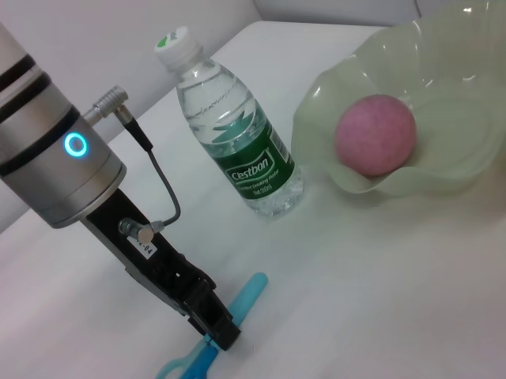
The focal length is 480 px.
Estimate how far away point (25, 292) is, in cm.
57.3
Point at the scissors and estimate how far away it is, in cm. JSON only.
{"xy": [247, 298], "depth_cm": 37.6}
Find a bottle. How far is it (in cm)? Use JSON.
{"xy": [238, 151], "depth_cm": 38.6}
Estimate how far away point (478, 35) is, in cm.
40.4
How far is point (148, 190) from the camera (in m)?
0.599
